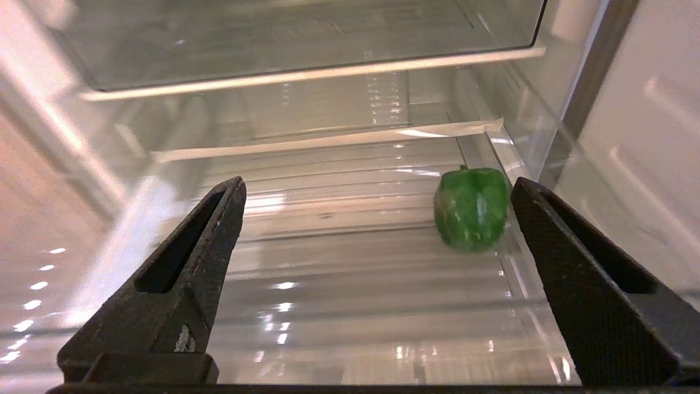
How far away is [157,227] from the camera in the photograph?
46.5 cm

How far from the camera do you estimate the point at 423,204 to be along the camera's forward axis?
0.465m

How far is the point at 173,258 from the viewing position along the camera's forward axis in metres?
0.089

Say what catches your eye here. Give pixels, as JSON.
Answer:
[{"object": "fridge drawer", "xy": [350, 262]}, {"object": "glossy green pepper", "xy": [472, 209]}]
